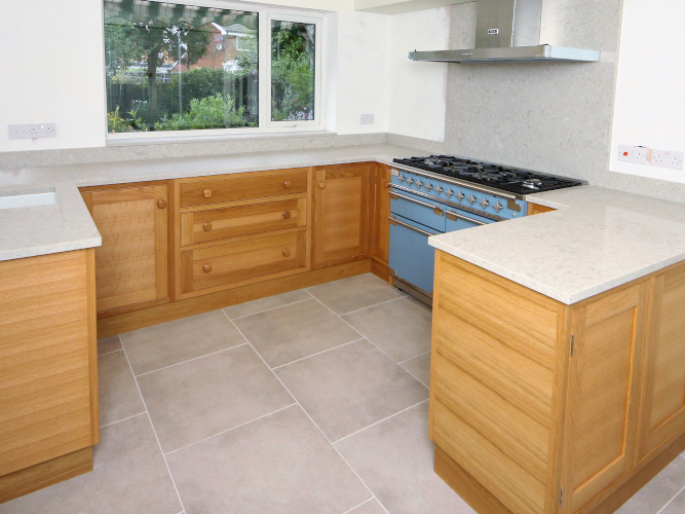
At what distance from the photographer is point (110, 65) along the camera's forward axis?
3423 mm

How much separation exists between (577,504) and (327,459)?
0.88 meters

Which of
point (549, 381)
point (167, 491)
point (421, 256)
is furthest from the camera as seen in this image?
point (421, 256)

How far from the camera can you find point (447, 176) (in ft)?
10.8

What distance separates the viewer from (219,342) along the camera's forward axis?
122 inches

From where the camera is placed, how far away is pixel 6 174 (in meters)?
2.89

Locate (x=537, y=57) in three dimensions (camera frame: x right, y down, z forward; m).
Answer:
(0.90, -0.93, 2.76)

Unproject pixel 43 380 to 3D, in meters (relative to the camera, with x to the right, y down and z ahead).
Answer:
(-0.99, 0.41, 1.83)

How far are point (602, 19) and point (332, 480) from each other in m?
2.52

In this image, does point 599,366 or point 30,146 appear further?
point 30,146

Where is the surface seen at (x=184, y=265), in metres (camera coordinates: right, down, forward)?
(-0.93, 0.05, 3.31)

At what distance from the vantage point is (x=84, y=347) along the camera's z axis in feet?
6.22

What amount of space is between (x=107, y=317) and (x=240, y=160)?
1262 mm

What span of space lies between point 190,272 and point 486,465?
2073mm

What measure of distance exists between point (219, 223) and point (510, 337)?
6.88ft

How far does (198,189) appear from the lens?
3.22m

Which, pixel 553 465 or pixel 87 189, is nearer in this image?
pixel 553 465

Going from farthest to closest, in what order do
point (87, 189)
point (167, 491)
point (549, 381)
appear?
point (87, 189), point (167, 491), point (549, 381)

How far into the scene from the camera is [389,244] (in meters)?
3.89

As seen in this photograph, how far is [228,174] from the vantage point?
3316 mm

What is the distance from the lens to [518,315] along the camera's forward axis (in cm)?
170

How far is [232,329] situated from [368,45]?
2419 mm
